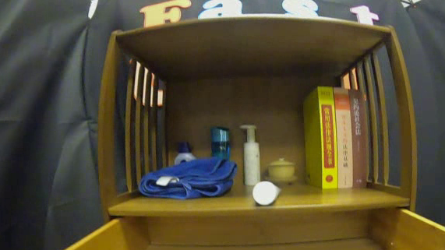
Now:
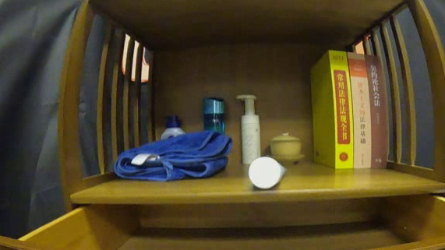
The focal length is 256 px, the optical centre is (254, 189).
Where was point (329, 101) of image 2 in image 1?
[317, 132]
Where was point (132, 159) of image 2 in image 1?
[157, 180]
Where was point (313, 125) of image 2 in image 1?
[305, 150]
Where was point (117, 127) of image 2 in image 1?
[139, 151]
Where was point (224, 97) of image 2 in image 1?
[229, 126]
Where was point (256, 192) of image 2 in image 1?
[257, 208]
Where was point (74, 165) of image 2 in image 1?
[109, 183]
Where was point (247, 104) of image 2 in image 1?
[249, 133]
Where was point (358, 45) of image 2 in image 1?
[345, 77]
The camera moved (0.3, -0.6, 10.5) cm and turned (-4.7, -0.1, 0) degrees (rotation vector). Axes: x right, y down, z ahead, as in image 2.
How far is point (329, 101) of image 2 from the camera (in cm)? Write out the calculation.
In image 1: (317, 132)
Lens distortion: too large to triangulate
Depth by eye ~ 48.3 cm
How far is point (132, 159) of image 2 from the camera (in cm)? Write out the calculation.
In image 1: (157, 180)
Lens distortion: too large to triangulate
Depth by eye ~ 40.2 cm
